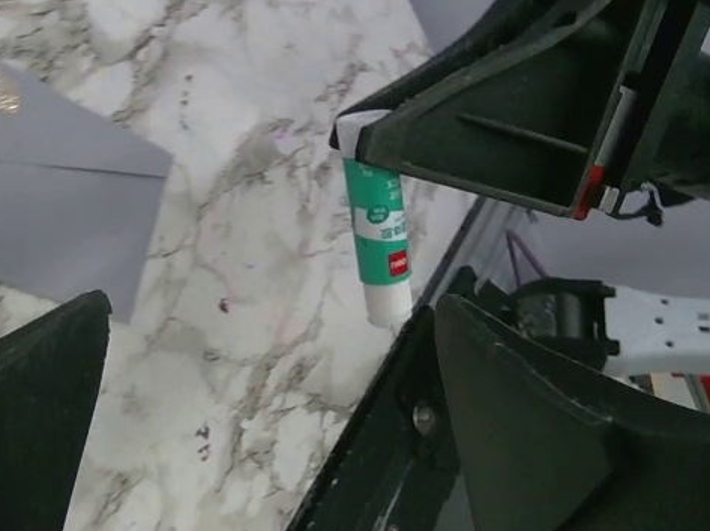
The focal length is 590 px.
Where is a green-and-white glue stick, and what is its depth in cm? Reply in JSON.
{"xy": [374, 189], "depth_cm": 20.2}
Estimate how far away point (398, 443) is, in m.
0.487
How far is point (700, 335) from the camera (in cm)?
42.8
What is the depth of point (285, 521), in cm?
38.6
